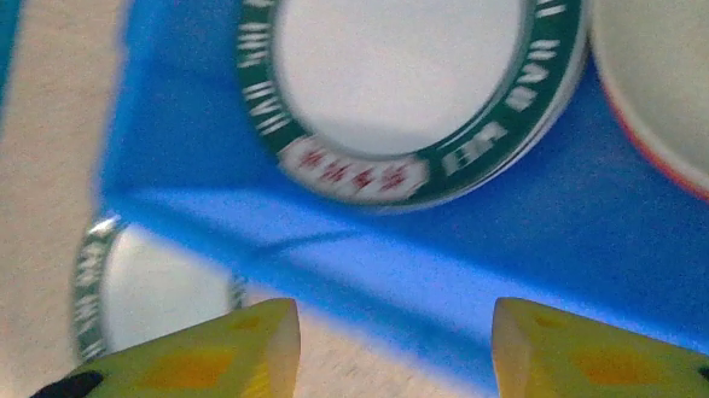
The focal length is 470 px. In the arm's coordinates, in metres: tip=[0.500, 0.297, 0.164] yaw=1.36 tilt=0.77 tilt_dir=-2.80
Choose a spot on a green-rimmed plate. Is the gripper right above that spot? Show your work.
Green-rimmed plate: at (405, 34)
Going straight down, the gripper lands at: (534, 269)
Error right in the picture ≈ -0.052 m
Error up in the picture ≈ 0.116 m
Picture right, in the arm's axes = (cos(yaw), sin(yaw)) = (cos(1.36), sin(1.36)) = (0.209, 0.978)
Picture up, in the arm's axes = (-sin(yaw), cos(yaw)) = (-0.978, 0.209)
Move = error right × picture right + error up × picture up = -0.052 × (0.209, 0.978) + 0.116 × (-0.978, 0.209) = (-0.124, -0.027) m
Goal = tip + move = (0.500, 0.297) + (-0.124, -0.027) = (0.376, 0.270) m
Length of the move = √((-0.124)² + (-0.027)²) = 0.127 m
Lined up (within 0.02 m)? 0.127 ≥ 0.02, so no
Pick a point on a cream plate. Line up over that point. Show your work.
Cream plate: at (689, 22)
Going straight down, the gripper lands at: (534, 269)
Error right in the picture ≈ 0.069 m
Error up in the picture ≈ 0.095 m
Picture right, in the arm's axes = (cos(yaw), sin(yaw)) = (cos(1.36), sin(1.36)) = (0.209, 0.978)
Picture up, in the arm's axes = (-sin(yaw), cos(yaw)) = (-0.978, 0.209)
Move = error right × picture right + error up × picture up = 0.069 × (0.209, 0.978) + 0.095 × (-0.978, 0.209) = (-0.078, 0.087) m
Goal = tip + move = (0.500, 0.297) + (-0.078, 0.087) = (0.422, 0.384) m
Length of the move = √((-0.078)² + 0.087²) = 0.117 m
Lined up to begin with (within 0.02 m)? 0.117 ≥ 0.02, so no
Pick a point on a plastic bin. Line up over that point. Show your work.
Plastic bin: at (364, 252)
Going straight down, the gripper lands at: (534, 269)
Error right in the picture ≈ -0.066 m
Error up in the picture ≈ 0.008 m
Picture right, in the arm's axes = (cos(yaw), sin(yaw)) = (cos(1.36), sin(1.36)) = (0.209, 0.978)
Picture up, in the arm's axes = (-sin(yaw), cos(yaw)) = (-0.978, 0.209)
Move = error right × picture right + error up × picture up = -0.066 × (0.209, 0.978) + 0.008 × (-0.978, 0.209) = (-0.022, -0.063) m
Goal = tip + move = (0.500, 0.297) + (-0.022, -0.063) = (0.478, 0.234) m
Length of the move = √((-0.022)² + (-0.063)²) = 0.067 m
Lined up to begin with (within 0.02 m)? 0.067 ≥ 0.02, so no
